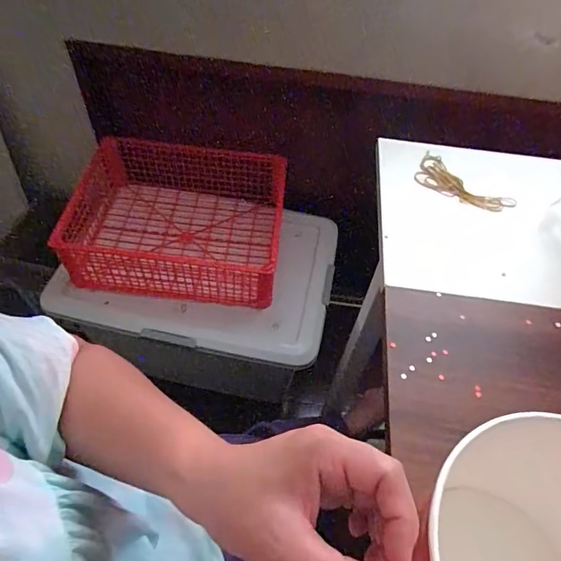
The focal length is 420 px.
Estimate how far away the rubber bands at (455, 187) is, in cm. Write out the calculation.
Endpoints: (419, 164), (515, 206)
Actual size ≈ 14.5 cm
Size in the image = √((515 − 419)² + (206 − 164)²) = 105 px
Depth = focal length × actual size ÷ size in the image = 420 × 14.5 ÷ 105 = 58.0 cm
